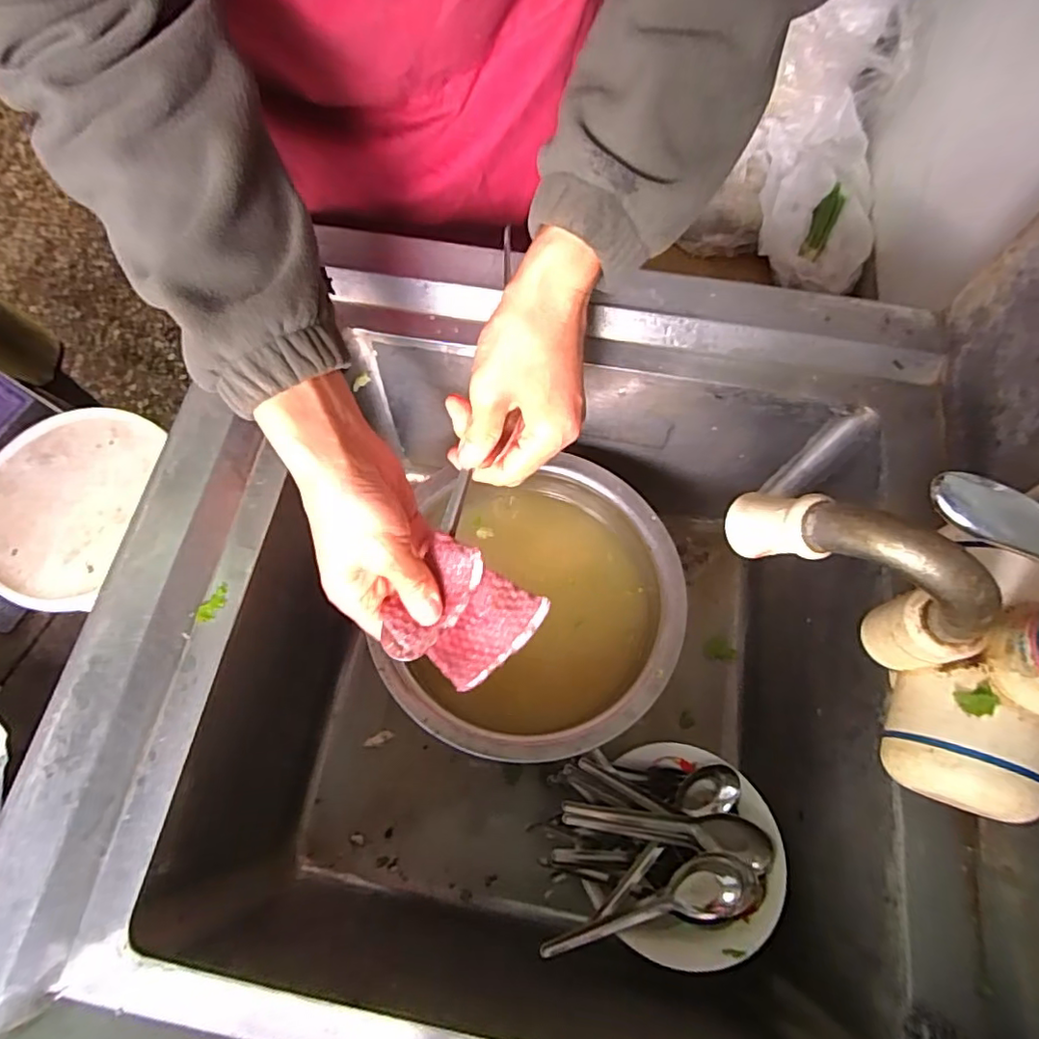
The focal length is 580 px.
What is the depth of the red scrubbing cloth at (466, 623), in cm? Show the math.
Edges: (430, 541), (543, 621)
Actual size parallel to the image plane ≈ 9.5 cm
Size in pixels = sqrt((543 - 430)^2 + (621 - 541)^2) = 138 px
Depth = focal length * actual size / size in pixels = 580 * 9.5 / 138 = 39.9 cm
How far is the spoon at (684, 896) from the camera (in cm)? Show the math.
Edges: (543, 944), (762, 897)
Actual size parallel to the image plane ≈ 16.5 cm
Size in pixels = sqrt((762 - 543)^2 + (944 - 897)^2) = 224 px
Depth = focal length * actual size / size in pixels = 580 * 16.5 / 224 = 42.7 cm
